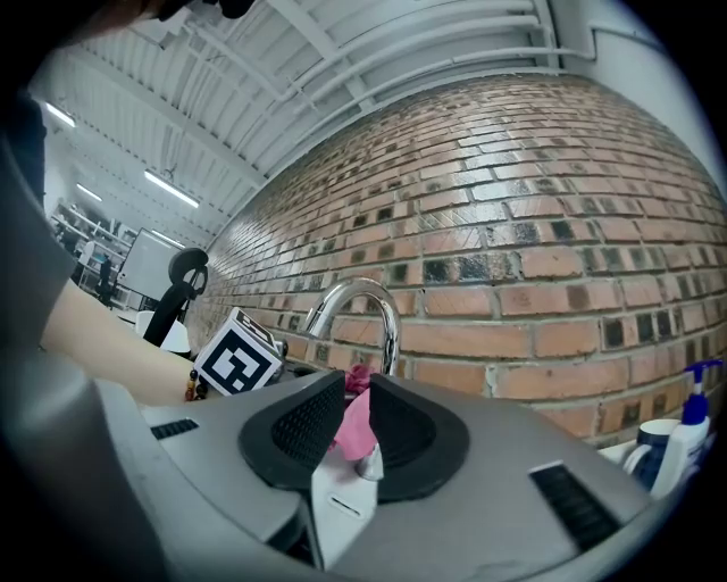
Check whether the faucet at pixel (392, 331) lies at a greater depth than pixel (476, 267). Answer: No
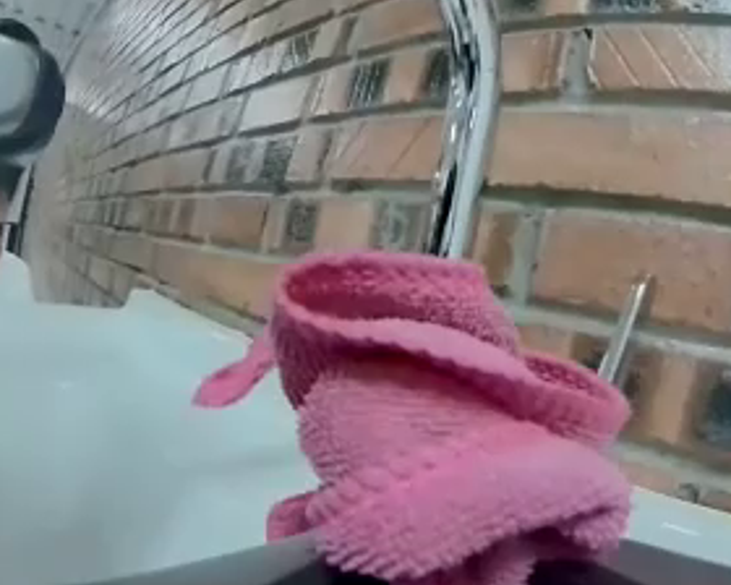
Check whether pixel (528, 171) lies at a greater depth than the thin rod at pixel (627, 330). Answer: Yes
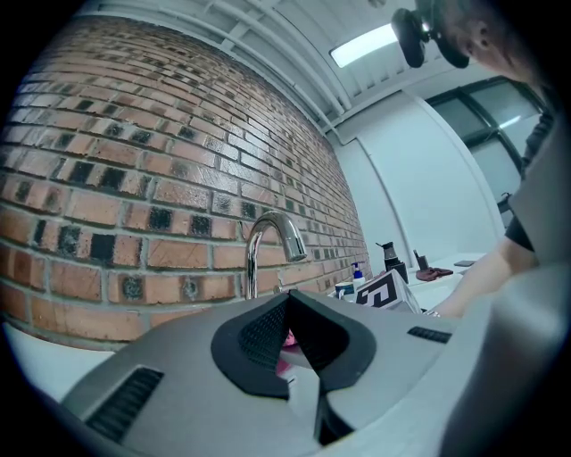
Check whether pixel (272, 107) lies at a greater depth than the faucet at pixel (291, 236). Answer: Yes
